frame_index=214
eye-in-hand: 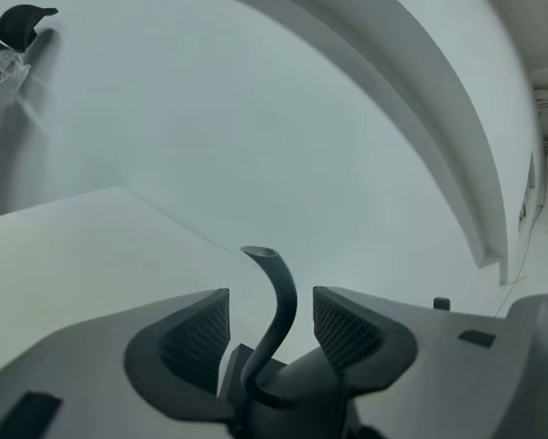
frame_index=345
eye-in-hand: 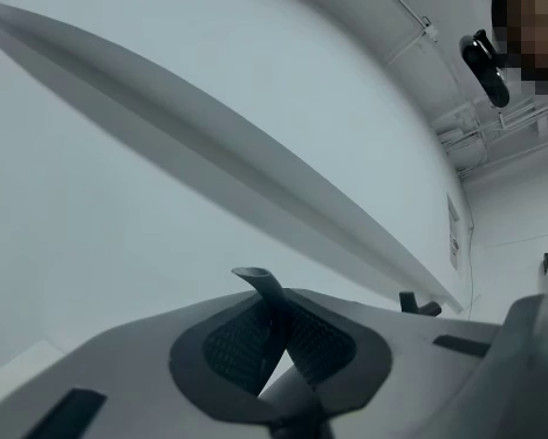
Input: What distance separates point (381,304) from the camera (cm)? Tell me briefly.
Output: Point (381,304) sits 70.4 cm from the camera.
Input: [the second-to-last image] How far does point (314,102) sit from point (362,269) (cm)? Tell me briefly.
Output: The actual distance between point (362,269) and point (314,102) is close to 51.6 cm.
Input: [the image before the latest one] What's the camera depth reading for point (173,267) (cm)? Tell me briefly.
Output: Looking through the camera, point (173,267) is about 27.1 cm away.
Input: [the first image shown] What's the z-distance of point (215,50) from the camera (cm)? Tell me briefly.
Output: The camera sees point (215,50) at a depth of 29.2 cm.
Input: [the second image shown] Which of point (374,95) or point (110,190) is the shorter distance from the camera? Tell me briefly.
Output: Of point (374,95) and point (110,190), the camera is closer to point (110,190).
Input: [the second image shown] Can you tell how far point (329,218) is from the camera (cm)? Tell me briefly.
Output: The estimated depth of point (329,218) from the camera is 60.6 cm.
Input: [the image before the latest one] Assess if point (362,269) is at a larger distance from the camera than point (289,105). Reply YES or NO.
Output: YES
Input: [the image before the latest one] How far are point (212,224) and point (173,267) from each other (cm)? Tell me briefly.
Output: Going straight from point (212,224) to point (173,267) covers 16.3 cm.
